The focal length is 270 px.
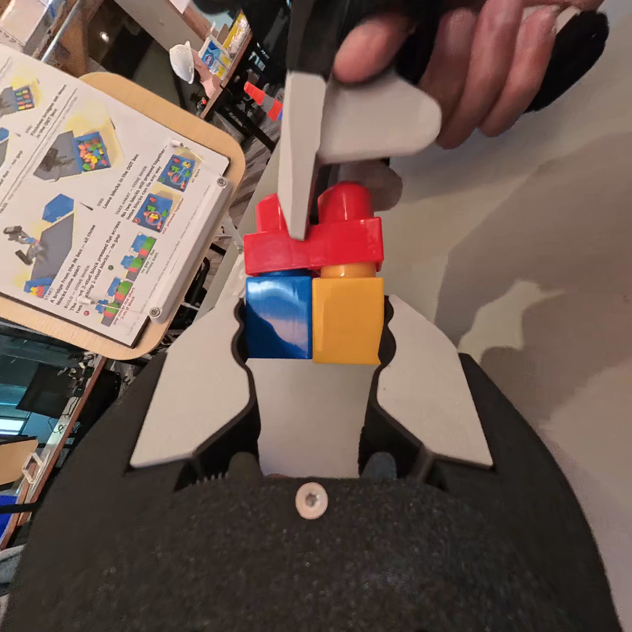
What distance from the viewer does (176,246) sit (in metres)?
0.349

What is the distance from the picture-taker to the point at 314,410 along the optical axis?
0.266 m

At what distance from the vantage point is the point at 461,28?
0.373ft

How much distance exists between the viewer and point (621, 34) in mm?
193

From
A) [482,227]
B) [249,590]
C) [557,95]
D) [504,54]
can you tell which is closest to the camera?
[249,590]

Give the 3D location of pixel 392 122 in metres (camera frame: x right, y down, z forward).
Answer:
(0.029, -0.072, 0.099)

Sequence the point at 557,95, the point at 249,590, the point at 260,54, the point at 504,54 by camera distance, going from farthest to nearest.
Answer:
the point at 260,54
the point at 557,95
the point at 504,54
the point at 249,590

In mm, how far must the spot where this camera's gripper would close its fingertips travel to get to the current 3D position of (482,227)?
164

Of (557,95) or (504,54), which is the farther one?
(557,95)

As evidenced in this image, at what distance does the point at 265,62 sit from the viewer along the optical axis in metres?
2.510

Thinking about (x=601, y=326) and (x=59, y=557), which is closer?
(x=59, y=557)

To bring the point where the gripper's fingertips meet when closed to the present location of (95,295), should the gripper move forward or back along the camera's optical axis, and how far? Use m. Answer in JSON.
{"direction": "forward", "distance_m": 0.190}

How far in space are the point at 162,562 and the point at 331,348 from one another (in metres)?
0.088

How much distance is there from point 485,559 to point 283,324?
96 millimetres

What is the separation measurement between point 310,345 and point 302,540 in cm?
8.1

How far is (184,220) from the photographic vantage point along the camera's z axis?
35.3cm

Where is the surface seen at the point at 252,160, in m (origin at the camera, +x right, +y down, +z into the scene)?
(-0.897, -2.195, 3.735)

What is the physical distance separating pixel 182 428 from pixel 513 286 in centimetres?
21.0

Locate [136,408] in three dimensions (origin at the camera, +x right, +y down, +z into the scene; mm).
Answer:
(-48, 25, 70)

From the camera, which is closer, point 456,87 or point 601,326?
point 456,87

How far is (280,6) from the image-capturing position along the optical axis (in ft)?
7.403

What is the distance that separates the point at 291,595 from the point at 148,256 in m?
0.390

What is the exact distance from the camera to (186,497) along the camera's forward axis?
4.9 centimetres

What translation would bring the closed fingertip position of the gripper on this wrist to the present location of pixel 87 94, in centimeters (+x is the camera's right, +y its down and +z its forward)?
(-29.5, -27.6, 20.0)

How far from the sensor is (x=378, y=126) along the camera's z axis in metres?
0.099

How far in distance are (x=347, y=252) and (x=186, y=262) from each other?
0.942ft

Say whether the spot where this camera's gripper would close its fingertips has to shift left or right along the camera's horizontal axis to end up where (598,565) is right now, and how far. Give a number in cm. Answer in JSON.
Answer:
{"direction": "right", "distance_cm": 4.9}
